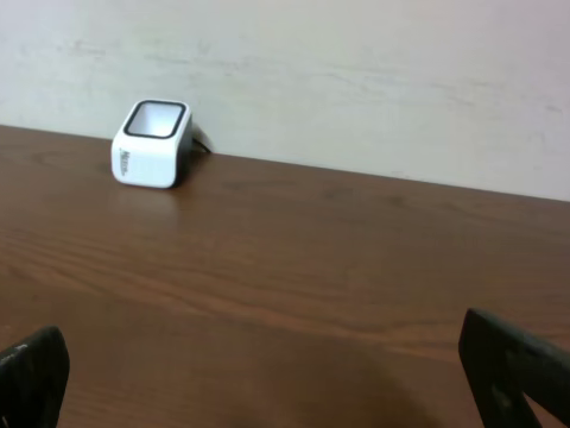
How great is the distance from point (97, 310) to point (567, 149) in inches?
24.28

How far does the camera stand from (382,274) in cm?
39.9

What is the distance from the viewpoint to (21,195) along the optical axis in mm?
455

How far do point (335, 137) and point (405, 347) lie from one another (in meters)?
0.349

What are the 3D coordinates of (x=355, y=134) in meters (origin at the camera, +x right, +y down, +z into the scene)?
(0.103, -0.117, 0.580)

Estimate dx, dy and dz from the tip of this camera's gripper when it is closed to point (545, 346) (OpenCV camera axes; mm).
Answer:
(56, -10, -20)

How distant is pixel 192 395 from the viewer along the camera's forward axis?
260 millimetres

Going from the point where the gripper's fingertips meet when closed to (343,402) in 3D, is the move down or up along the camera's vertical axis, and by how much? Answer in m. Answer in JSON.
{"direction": "down", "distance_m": 0.096}

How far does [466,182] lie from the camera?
0.595 metres

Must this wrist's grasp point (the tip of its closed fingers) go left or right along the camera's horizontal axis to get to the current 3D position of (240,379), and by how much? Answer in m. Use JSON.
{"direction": "left", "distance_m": 0.024}

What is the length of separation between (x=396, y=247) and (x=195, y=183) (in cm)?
27.3

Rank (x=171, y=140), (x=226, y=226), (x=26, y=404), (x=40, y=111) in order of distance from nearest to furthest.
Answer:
(x=26, y=404) → (x=226, y=226) → (x=171, y=140) → (x=40, y=111)

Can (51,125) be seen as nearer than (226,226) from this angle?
No

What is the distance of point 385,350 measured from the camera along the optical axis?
1.031 ft

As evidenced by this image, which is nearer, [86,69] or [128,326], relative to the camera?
[128,326]

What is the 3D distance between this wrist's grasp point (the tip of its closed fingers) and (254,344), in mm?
221

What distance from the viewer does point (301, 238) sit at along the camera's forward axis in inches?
17.29

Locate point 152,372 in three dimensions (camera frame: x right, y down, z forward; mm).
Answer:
(-96, 115, 271)

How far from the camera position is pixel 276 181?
1.824 feet

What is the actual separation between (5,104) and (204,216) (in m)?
0.469

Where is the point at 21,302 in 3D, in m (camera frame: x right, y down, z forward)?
(-0.225, 0.076, 0.310)

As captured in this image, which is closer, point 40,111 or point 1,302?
point 1,302

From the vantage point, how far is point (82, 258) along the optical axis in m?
0.367

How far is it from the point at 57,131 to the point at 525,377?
2.421ft

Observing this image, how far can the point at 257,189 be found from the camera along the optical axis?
0.529 meters

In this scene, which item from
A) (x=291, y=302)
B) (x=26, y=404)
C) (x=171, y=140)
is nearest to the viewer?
(x=26, y=404)

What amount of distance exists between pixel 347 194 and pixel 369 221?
0.234ft
